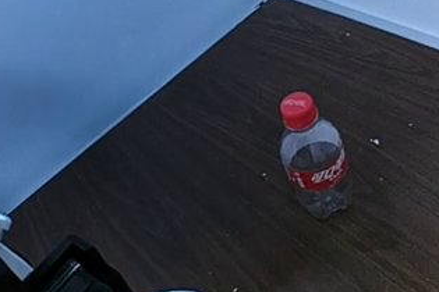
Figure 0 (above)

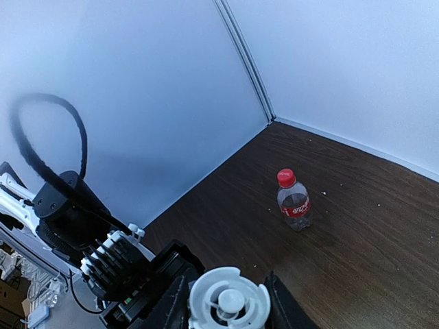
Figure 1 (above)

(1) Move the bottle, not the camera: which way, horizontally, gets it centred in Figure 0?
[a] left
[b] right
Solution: a
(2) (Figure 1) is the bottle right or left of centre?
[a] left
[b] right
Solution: b
